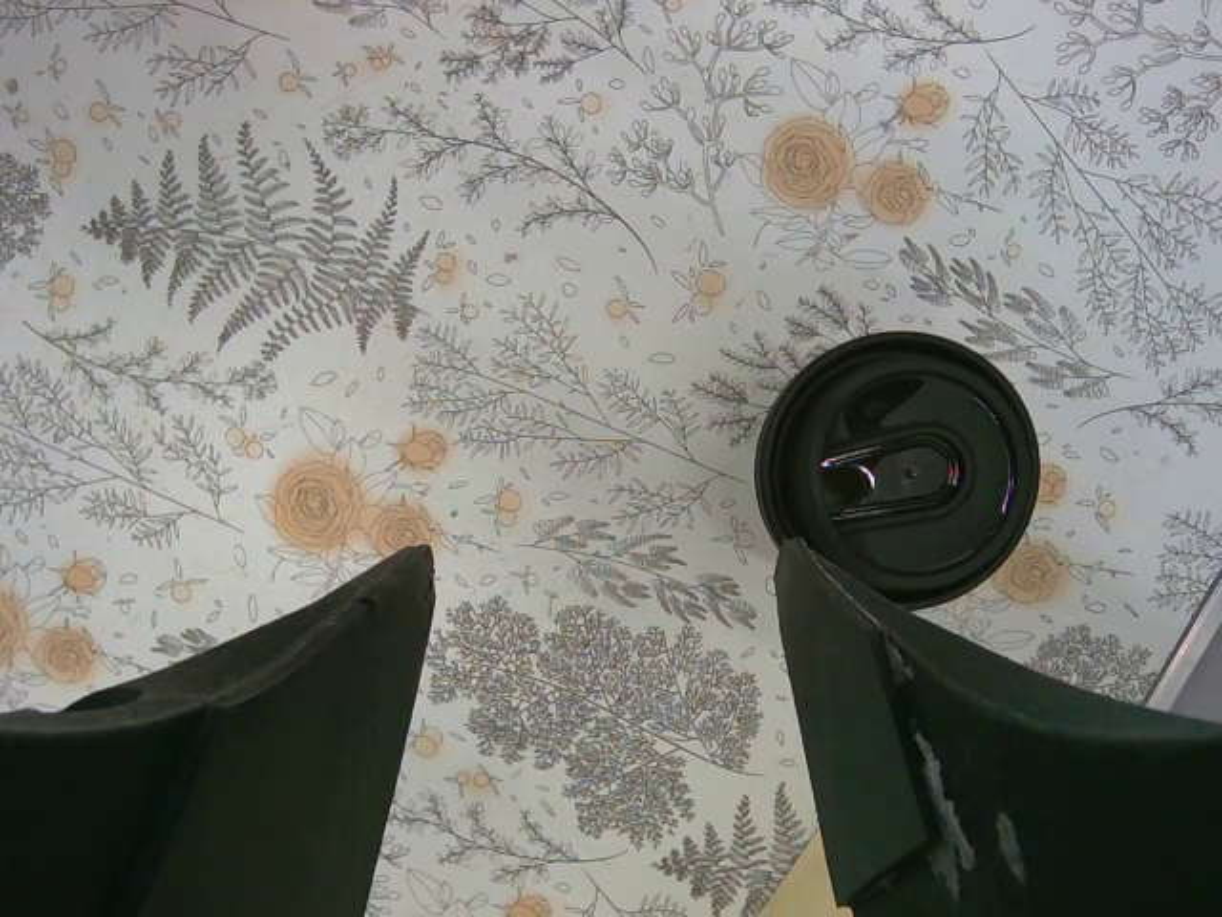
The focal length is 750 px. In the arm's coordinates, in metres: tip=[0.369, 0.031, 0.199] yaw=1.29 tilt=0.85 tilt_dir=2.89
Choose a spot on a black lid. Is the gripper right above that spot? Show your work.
Black lid: at (898, 459)
Spot straight below the gripper: (624, 499)
Offset right in the image: about 0.086 m
Offset up in the image: about 0.019 m
Image right, in the arm's axes = (cos(yaw), sin(yaw)) = (cos(1.29), sin(1.29)) = (0.277, 0.961)
Image up, in the arm's axes = (-sin(yaw), cos(yaw)) = (-0.961, 0.277)
Move = offset right * image right + offset up * image up = 0.086 * (0.277, 0.961) + 0.019 * (-0.961, 0.277) = (0.006, 0.088) m
Target = tip + move = (0.369, 0.031) + (0.006, 0.088) = (0.375, 0.119) m
Length of the move = sqrt(0.006^2 + 0.088^2) = 0.088 m
Lined up (within 0.02 m)? 0.088 >= 0.02, so no
